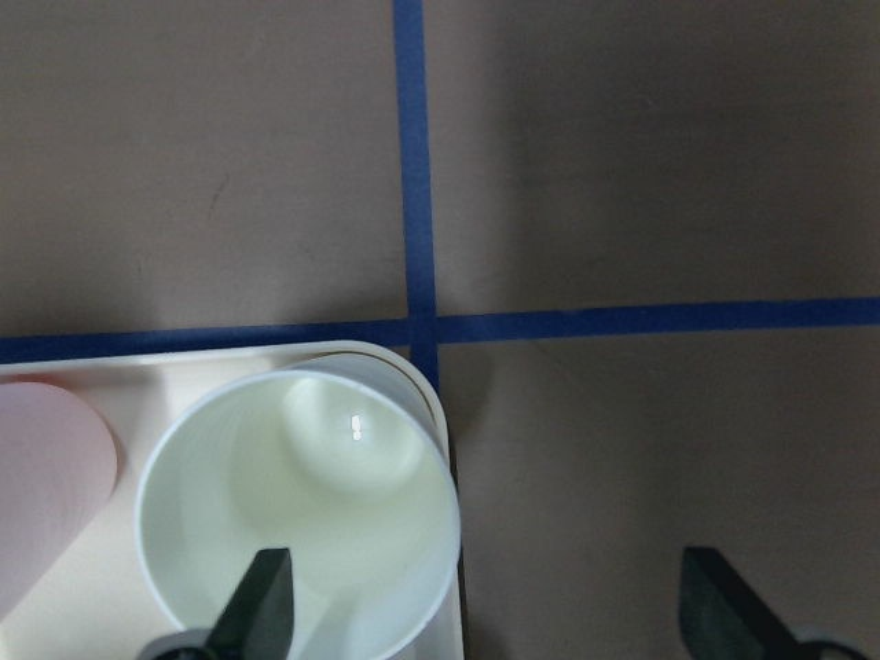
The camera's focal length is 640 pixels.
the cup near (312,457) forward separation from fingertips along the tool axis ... 7.3 centimeters.
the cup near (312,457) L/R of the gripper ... Left.
